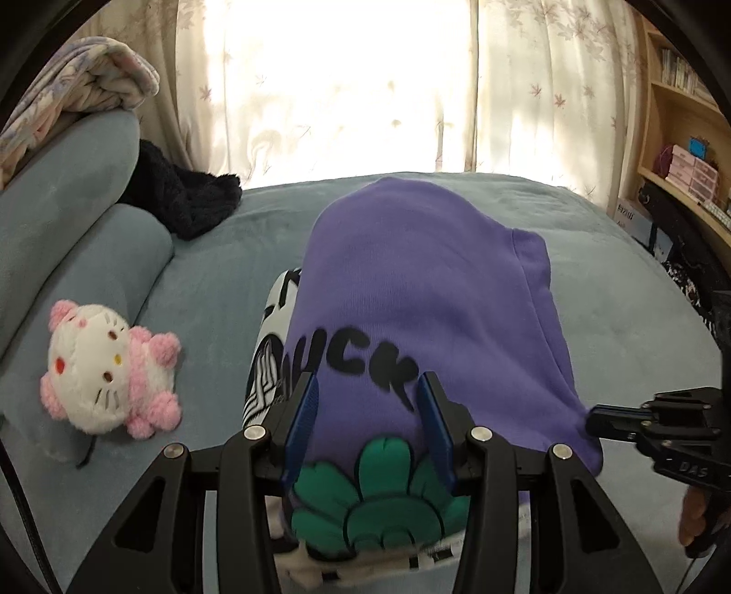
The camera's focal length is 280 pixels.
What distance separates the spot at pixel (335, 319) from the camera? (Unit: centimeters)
14.1 cm

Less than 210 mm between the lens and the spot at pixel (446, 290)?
Yes

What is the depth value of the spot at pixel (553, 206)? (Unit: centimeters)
73.9 cm

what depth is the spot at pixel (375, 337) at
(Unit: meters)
0.130 m

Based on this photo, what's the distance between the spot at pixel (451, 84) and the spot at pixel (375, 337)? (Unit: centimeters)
94.4 cm

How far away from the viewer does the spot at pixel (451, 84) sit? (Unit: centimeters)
65.6 cm

